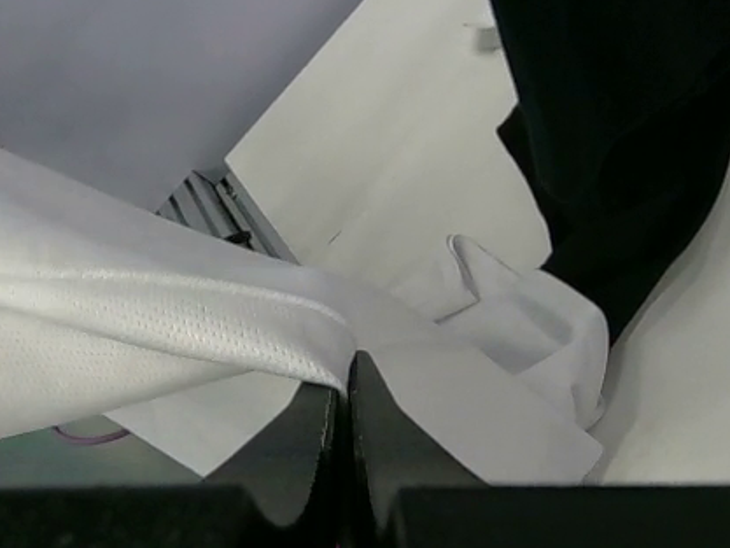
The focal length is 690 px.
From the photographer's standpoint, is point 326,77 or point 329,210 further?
point 326,77

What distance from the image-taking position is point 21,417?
15.6cm

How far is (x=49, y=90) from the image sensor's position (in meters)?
0.74

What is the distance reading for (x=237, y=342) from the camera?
0.438 ft

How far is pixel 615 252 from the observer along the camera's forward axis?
39.5 cm

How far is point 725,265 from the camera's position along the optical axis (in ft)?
1.25

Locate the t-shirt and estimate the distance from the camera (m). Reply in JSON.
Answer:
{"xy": [48, 317], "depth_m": 0.145}

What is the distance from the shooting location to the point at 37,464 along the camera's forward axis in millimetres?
764

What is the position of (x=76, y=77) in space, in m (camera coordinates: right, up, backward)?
(-0.320, 0.217, -0.749)

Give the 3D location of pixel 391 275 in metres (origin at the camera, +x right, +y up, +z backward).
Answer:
(0.021, -0.001, -0.548)

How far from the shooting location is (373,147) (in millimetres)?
651

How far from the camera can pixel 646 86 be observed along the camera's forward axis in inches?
10.67

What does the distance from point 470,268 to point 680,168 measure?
14.7 cm

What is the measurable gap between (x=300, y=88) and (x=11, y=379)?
2.292 ft

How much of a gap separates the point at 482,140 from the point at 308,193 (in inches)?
7.78

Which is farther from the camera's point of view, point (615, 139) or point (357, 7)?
point (357, 7)

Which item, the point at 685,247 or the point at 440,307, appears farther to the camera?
the point at 440,307

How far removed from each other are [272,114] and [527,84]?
603mm
